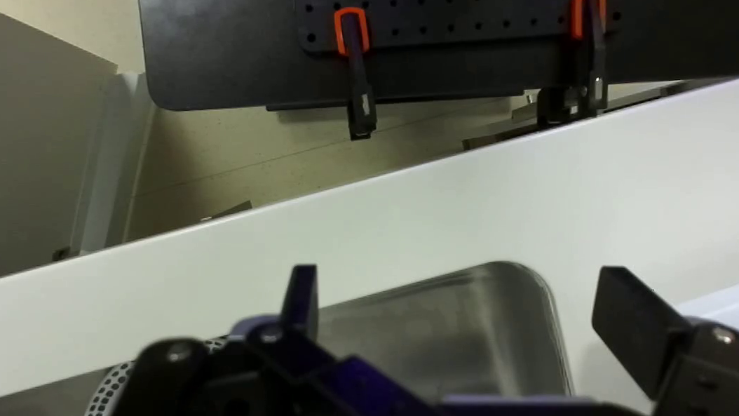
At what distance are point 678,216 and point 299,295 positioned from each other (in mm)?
457

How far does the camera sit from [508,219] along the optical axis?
1.538ft

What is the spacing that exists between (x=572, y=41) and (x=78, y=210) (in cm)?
109.8

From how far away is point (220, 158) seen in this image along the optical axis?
131.3 centimetres

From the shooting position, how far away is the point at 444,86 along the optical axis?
50.9cm

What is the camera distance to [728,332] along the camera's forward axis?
116 millimetres

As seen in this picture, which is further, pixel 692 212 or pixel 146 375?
pixel 692 212

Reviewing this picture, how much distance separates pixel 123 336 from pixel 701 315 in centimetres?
53.3

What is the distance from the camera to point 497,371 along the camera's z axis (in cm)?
59.3

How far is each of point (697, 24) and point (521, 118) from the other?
767 mm

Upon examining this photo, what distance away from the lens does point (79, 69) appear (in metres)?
1.032

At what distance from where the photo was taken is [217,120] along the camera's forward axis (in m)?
1.303

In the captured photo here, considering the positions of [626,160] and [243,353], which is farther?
[626,160]

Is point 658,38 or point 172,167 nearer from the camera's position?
point 658,38

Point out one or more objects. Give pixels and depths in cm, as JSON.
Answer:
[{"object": "black robot table", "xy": [222, 65], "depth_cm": 48.8}]

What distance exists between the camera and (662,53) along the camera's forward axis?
20.17 inches

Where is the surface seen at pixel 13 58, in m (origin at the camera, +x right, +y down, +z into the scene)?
(-0.566, -0.237, 0.816)

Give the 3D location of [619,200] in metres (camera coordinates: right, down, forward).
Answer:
(0.227, -0.006, 0.473)
